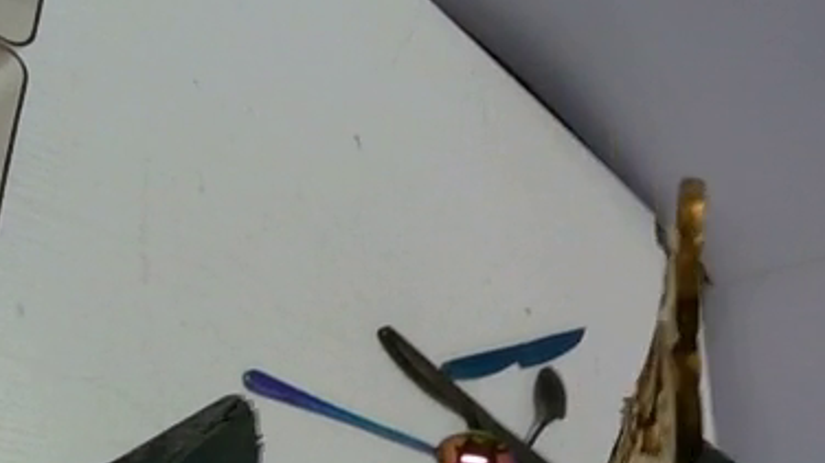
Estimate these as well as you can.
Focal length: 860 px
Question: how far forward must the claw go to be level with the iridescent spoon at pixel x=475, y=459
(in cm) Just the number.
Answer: 20.1

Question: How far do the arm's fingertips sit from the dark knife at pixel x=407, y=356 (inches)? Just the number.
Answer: 15.4

